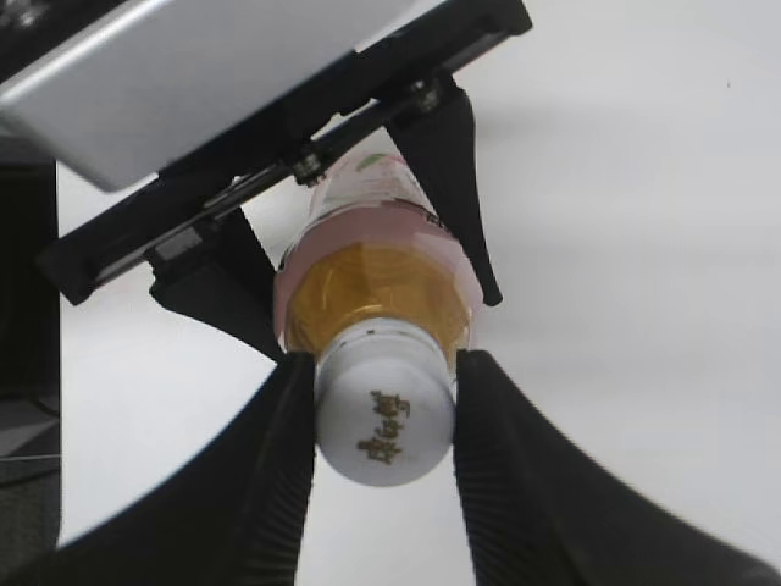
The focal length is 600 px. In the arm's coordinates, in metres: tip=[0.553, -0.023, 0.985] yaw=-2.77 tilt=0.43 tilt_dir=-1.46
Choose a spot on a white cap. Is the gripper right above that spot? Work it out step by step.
White cap: at (385, 419)
Spot straight below the gripper: (387, 396)
Gap right in the image ≈ -0.002 m
Gap up in the image ≈ -0.002 m
Image right, in the arm's axes = (cos(yaw), sin(yaw)) = (cos(-2.77), sin(-2.77)) = (-0.932, -0.363)
Image up, in the arm's axes = (-sin(yaw), cos(yaw)) = (0.363, -0.932)
Move = gap right × image right + gap up × image up = -0.002 × (-0.932, -0.363) + (-0.002) × (0.363, -0.932) = (0.001, 0.003) m
New position = tip + move = (0.553, -0.023) + (0.001, 0.003) = (0.554, -0.020) m
Distance to move = √(0.001² + 0.003²) = 0.003 m
Lined up (within 0.02 m)? 0.003 < 0.02, so yes
